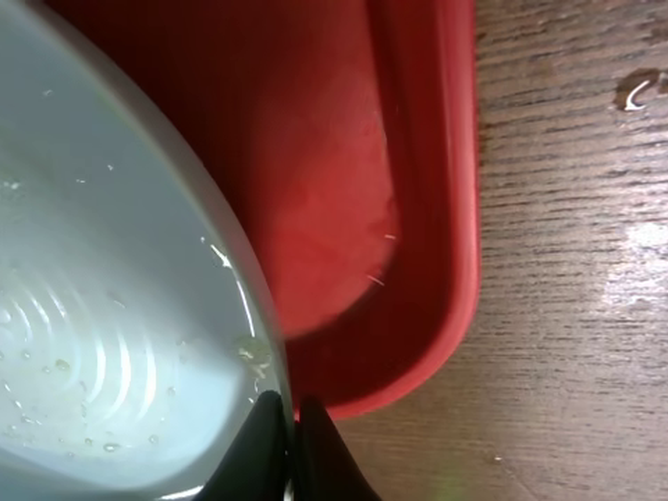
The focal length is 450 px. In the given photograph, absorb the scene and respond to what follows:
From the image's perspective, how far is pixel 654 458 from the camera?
12.9cm

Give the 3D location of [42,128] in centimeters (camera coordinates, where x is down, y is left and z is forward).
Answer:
(-2.5, 5.9, 8.5)

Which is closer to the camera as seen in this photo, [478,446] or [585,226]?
[585,226]

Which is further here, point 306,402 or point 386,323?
point 386,323

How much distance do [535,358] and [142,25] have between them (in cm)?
11.4

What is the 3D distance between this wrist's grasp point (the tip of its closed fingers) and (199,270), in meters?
0.036

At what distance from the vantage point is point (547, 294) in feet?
0.339

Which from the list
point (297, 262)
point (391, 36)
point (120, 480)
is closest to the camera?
point (391, 36)

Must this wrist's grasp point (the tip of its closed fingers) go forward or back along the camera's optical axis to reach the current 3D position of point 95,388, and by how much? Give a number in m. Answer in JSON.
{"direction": "forward", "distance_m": 0.022}

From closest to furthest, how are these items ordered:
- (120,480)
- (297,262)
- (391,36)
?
1. (391,36)
2. (297,262)
3. (120,480)

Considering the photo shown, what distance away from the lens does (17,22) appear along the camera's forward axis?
0.076 meters

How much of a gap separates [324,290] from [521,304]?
4.4 centimetres

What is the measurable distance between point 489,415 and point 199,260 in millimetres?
92

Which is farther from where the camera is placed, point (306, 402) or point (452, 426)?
point (452, 426)

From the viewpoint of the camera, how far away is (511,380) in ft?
0.397

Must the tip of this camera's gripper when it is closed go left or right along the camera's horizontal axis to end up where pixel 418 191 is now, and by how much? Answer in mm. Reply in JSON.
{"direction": "right", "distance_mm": 26}

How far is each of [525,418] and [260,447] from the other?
0.293 ft

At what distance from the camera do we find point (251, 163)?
0.304ft

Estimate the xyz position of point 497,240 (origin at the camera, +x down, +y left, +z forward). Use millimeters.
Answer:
(-2, -34, 97)

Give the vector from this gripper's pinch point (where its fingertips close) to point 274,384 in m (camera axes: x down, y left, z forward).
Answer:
(-0.004, 0.004, 0.009)

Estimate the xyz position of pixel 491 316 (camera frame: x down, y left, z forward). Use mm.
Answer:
(15, -37, 110)

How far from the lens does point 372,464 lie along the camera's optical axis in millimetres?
156

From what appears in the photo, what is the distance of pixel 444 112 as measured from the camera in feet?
0.255

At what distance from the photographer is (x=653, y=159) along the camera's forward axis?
0.270ft

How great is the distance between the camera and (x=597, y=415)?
0.123 metres

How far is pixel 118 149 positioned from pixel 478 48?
0.068 metres
